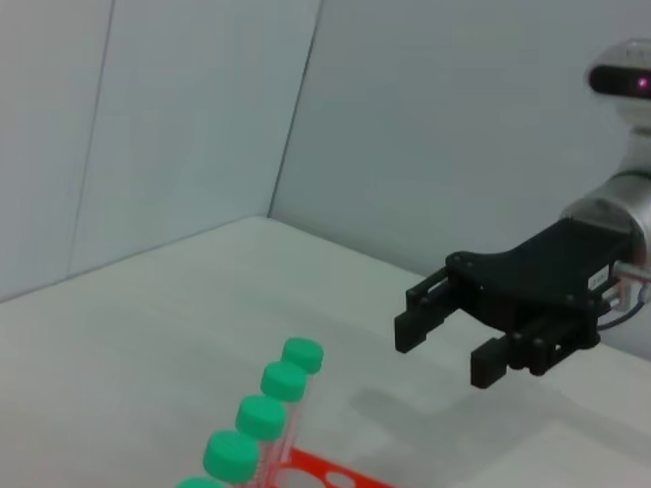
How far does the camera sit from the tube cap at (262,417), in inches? 13.9
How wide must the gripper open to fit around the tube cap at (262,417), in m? 0.021
